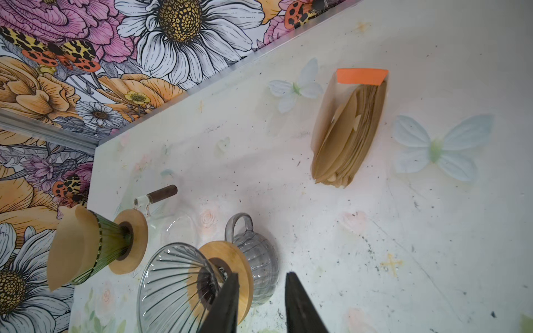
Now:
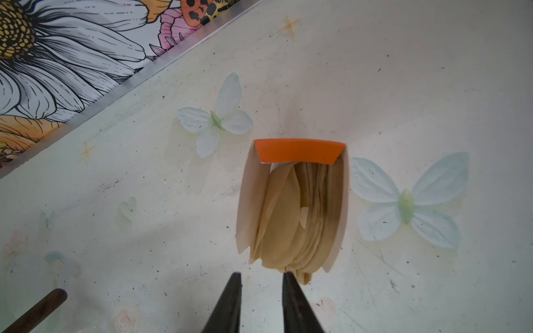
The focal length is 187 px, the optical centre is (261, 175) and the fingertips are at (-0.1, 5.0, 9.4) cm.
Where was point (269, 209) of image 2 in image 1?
[336, 116]
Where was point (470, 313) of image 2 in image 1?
[478, 229]
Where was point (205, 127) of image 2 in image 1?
[287, 93]
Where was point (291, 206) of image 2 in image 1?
[350, 116]
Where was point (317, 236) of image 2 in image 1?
[363, 136]
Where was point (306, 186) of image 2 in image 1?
[361, 100]
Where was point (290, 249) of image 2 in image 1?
[342, 152]
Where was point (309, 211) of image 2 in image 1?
[361, 118]
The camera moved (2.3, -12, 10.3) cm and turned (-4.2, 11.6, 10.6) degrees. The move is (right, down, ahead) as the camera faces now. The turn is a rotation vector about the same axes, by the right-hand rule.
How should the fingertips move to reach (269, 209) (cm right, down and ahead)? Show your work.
Match in image 1: (336, 116)
Lens distortion: small
Corrected for the turn = (336, 116) rotated by (4.2, -11.6, -10.6) degrees = (284, 95)
Disparity in y = 95 - 209 = -114 px
Pixels from centre = 95 - 175 = -80 px
Depth = (focal length · move down - pixels from centre · move ahead) / disparity = (187 · (-12) - (-80) · 10.3) / (-114) = (-2244 - (-824)) / (-114) = -1420 / (-114) = 12.5 cm
Right of the camera ≈ 0.5 cm
Down from the camera ≈ 2.1 cm
Offset = (right, down, depth) - fingertips = (0.5, 2.1, 12.5) - (-0.1, 5.0, 9.4) = (0.6, -2.9, 3.1) cm
Would the fingertips close on that exact spot? no
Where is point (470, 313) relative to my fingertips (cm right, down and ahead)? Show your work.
Match in image 1: (478, 229)
Lens distortion: small
Corrected for the turn = (478, 229) rotated by (4.2, -11.6, -10.6) degrees = (407, 176)
Disparity in y = 176 - 313 = -137 px
Pixels from centre = 176 - 175 = 1 px
Depth = (focal length · move down - pixels from centre · move ahead) / disparity = (187 · (-12) - 1 · 10.3) / (-137) = (-2244 - 10.3) / (-137) = -2254.3 / (-137) = 16.5 cm
Right of the camera ≈ 18.6 cm
Down from the camera ≈ 11.4 cm
Offset = (right, down, depth) - fingertips = (18.6, 11.4, 16.5) - (-0.1, 5.0, 9.4) = (18.7, 6.4, 7.1) cm
Would the fingertips close on that exact spot? no
